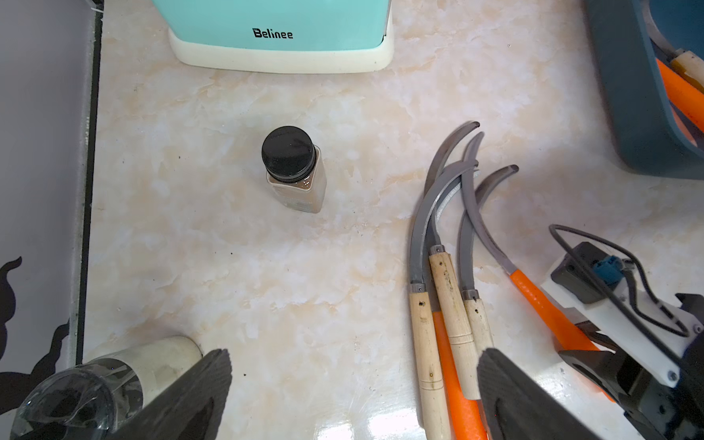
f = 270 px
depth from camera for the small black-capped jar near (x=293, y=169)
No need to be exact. 21 centimeters
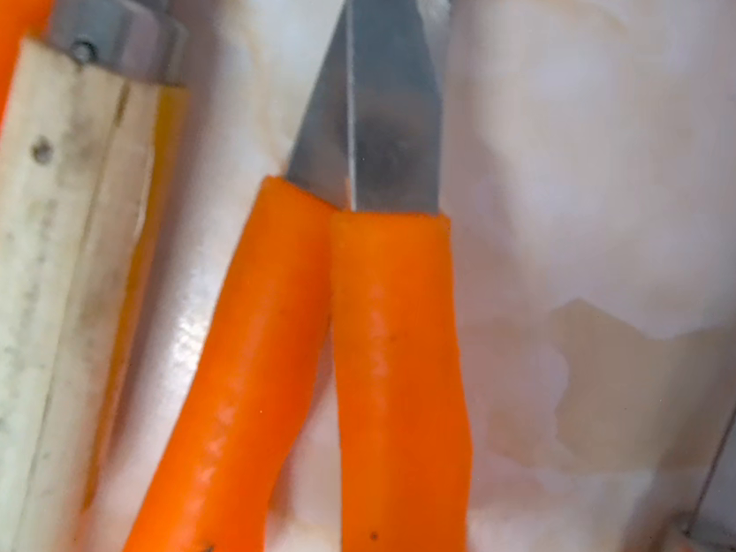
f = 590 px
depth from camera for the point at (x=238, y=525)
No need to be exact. 10 centimeters
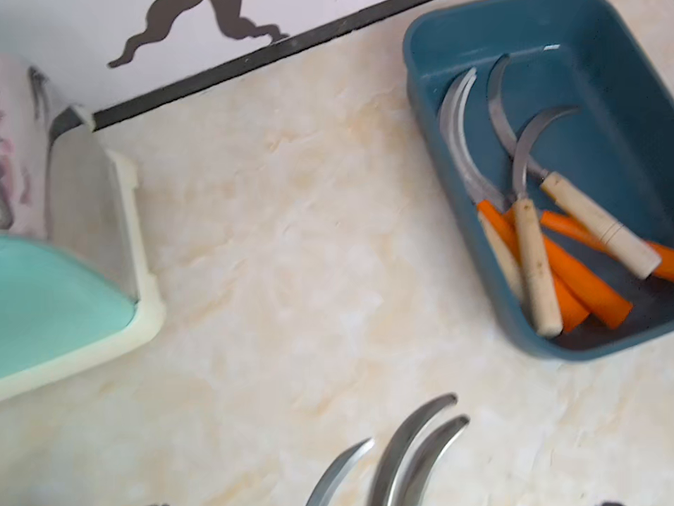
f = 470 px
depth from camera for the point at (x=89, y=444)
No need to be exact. 39 centimeters
